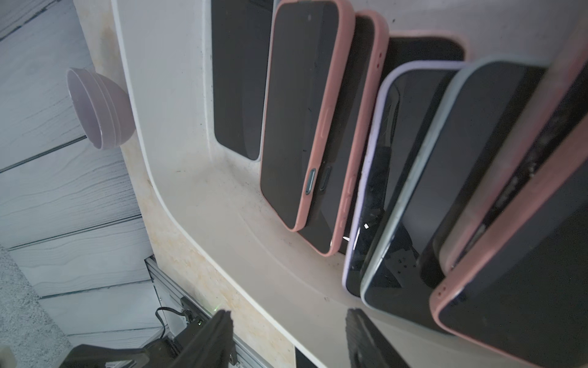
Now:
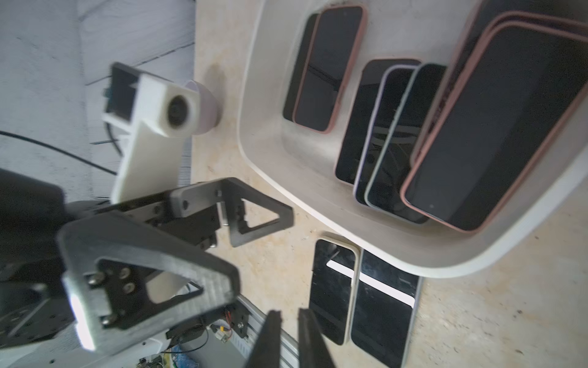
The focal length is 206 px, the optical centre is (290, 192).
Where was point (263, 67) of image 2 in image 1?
[159, 63]
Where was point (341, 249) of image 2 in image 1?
hidden
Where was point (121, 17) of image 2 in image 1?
out of view
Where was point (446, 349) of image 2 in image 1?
out of view
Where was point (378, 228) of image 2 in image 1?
hidden
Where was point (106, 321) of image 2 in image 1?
out of view
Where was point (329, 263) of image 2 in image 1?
hidden
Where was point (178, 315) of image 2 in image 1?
moved
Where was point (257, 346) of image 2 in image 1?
on the gripper
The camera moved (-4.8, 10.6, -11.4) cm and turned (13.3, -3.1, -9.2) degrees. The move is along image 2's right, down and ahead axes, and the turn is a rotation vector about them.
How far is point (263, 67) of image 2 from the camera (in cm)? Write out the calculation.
Same point in image 1: (159, 63)
Lens distortion: small, but non-square pixels can throw off triangulation
Depth ≈ 32.2 cm
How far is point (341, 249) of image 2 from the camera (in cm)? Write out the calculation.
Same point in image 1: hidden, so can't triangulate
Depth ≈ 30.9 cm
